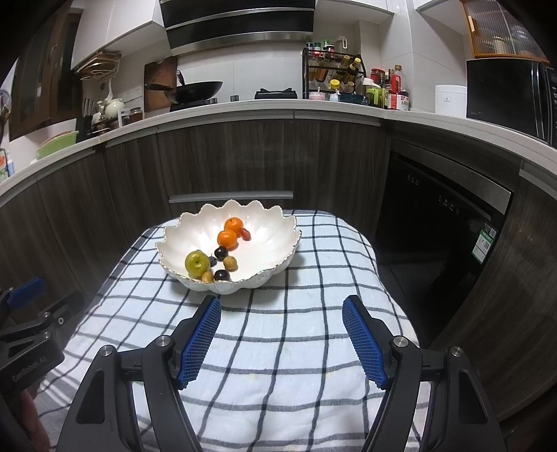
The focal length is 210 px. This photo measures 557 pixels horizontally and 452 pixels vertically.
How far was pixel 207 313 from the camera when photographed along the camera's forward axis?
0.097 m

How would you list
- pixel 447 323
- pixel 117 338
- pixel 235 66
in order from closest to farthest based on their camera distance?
1. pixel 117 338
2. pixel 447 323
3. pixel 235 66

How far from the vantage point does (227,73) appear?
3.310ft

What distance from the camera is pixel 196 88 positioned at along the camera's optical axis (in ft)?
2.575

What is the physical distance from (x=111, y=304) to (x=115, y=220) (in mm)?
883

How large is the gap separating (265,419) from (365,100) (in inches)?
41.52

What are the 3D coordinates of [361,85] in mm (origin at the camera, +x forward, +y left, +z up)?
(887, -437, 838)

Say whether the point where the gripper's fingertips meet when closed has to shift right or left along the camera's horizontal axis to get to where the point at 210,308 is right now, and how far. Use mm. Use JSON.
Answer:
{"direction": "left", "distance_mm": 37}

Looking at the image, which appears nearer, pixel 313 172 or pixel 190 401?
pixel 190 401

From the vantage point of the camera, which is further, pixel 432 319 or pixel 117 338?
pixel 432 319

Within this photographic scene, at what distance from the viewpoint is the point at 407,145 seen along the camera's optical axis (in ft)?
1.962

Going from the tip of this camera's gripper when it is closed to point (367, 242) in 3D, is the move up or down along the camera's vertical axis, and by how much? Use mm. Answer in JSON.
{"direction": "up", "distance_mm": 29}

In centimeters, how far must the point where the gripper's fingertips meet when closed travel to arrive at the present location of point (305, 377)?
16.3

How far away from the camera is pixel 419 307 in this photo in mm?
579

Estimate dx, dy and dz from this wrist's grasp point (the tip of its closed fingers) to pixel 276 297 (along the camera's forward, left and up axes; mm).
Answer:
(214, 9, -59)

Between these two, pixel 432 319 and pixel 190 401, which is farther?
pixel 432 319

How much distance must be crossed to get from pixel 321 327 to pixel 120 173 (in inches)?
42.97

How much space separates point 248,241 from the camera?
47.3cm

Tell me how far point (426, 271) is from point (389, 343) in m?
0.632

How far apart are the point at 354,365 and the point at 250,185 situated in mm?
786

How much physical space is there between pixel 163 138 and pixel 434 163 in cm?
99.2

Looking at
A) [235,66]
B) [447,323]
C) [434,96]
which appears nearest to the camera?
[447,323]

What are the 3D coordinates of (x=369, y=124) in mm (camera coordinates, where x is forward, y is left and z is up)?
(718, -352, 455)

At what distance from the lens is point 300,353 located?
0.829ft

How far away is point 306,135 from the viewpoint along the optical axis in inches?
29.74

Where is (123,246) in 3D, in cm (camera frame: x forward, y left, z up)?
(99.5, 90.9, -4.0)

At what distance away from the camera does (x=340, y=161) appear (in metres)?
0.809
